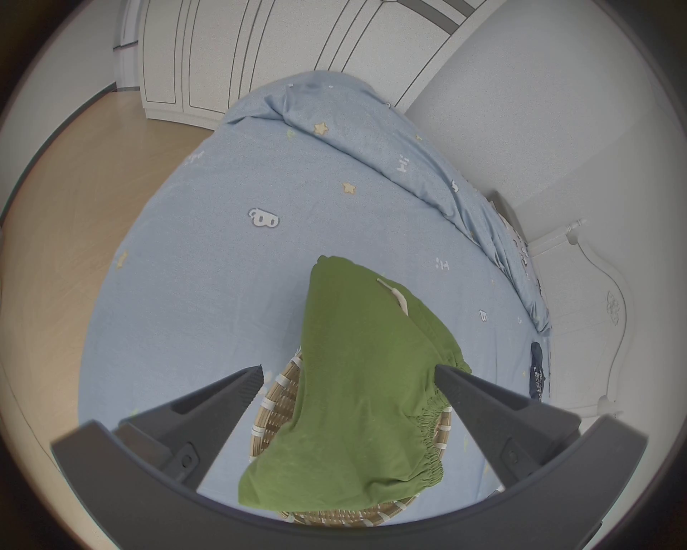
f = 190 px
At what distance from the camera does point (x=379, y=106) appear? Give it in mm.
Depth: 514 mm.
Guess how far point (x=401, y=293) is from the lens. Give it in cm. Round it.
I'd say 20 cm.
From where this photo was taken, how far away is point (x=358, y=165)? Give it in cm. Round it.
The depth is 44 cm.
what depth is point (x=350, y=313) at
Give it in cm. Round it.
The camera is 13 cm from point (x=350, y=313).
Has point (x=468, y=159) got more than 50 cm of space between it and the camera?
yes
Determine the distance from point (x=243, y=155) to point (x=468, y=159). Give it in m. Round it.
Estimated: 1.66 m.
